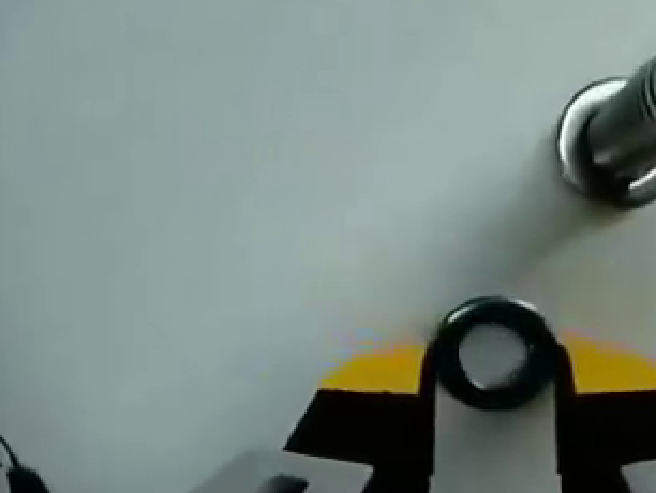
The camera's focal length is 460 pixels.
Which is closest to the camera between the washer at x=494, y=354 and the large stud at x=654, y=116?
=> large stud
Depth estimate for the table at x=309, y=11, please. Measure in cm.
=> 14.2
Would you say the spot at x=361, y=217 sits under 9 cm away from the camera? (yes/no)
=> No.
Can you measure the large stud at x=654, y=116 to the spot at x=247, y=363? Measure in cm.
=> 14.4
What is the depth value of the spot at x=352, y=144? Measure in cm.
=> 13.8
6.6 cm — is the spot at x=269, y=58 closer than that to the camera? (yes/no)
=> No.
